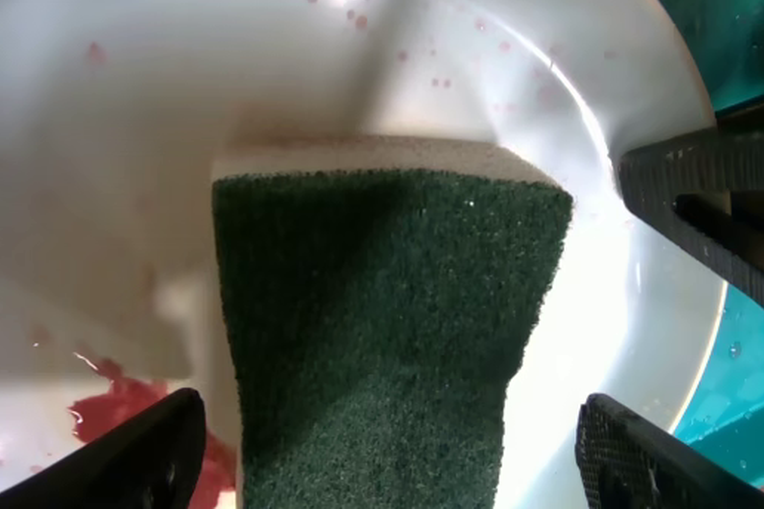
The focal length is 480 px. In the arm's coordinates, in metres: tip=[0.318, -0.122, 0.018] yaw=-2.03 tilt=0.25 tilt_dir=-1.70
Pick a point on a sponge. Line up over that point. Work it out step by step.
Sponge: pixel (391, 332)
Spot straight below the gripper: (387, 414)
Gap right in the picture ≈ -0.001 m
Gap up in the picture ≈ 0.024 m
Picture right, in the arm's axes = (cos(yaw), sin(yaw)) = (cos(-2.03), sin(-2.03)) = (-0.443, -0.896)
Picture up, in the arm's axes = (-sin(yaw), cos(yaw)) = (0.896, -0.443)
Move = gap right × picture right + gap up × picture up = -0.001 × (-0.443, -0.896) + 0.024 × (0.896, -0.443) = (0.022, -0.010) m
Target = tip + move = (0.318, -0.122) + (0.022, -0.010) = (0.340, -0.132) m
Length of the move = √(0.022² + (-0.010)²) = 0.024 m
Lined up to begin with (within 0.02 m)? 0.024 ≥ 0.02, so no
